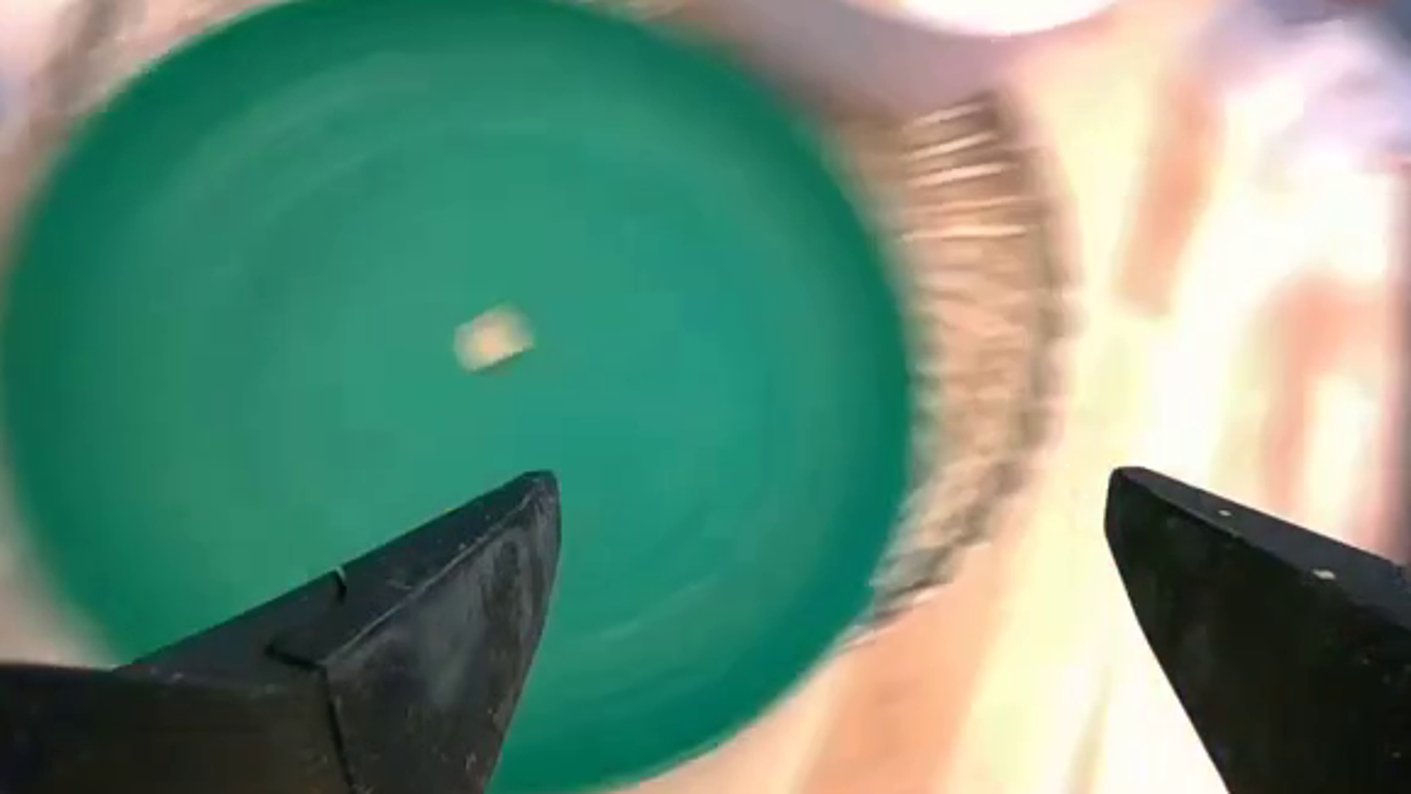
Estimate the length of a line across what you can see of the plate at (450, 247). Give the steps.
Actual size: about 25.1 cm
Opposite edges: (32, 208), (892, 530)
Size in pixels = sqrt((892 - 32)^2 + (530 - 208)^2) = 918 px
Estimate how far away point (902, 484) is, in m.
0.260
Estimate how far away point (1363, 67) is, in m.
0.406
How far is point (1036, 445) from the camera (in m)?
0.334
